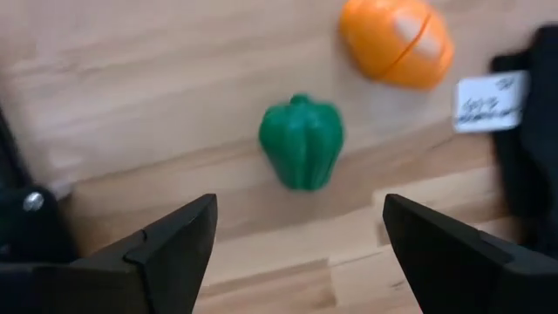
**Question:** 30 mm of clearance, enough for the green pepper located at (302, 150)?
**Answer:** no

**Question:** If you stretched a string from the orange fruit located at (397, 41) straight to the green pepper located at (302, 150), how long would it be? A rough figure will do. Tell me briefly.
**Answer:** roughly 77 mm

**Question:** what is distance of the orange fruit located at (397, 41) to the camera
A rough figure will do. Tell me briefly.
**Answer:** Close to 150 mm.

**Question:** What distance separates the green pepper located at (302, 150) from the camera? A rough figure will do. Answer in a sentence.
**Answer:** The camera is 151 mm from the green pepper located at (302, 150).

